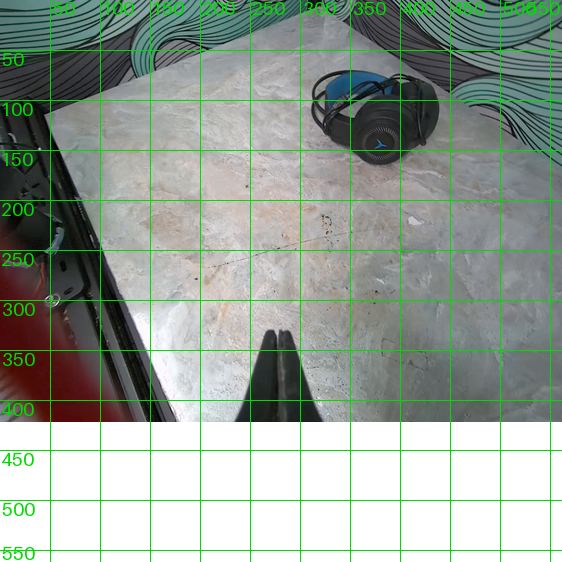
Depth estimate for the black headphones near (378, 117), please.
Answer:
35.1 centimetres
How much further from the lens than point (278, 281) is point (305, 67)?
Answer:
21.5 centimetres
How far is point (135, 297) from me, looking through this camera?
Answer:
30.8 centimetres
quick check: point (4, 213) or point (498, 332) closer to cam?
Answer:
point (4, 213)
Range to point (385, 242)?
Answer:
36.1 centimetres
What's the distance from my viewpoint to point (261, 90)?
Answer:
49.9 centimetres
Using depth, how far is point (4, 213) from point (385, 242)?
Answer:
45.9 centimetres
